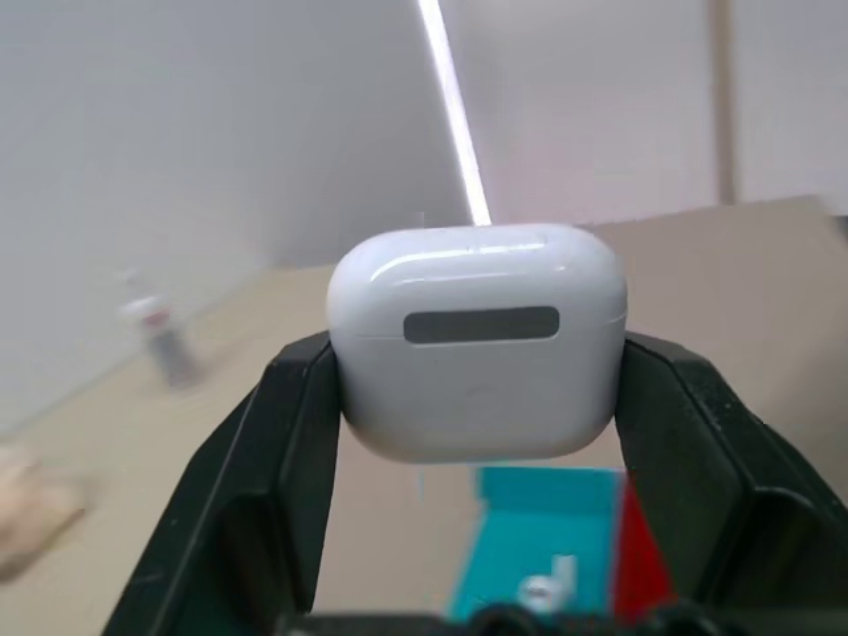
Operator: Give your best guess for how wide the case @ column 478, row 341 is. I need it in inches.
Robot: 1.9
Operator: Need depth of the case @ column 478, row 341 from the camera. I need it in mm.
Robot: 84
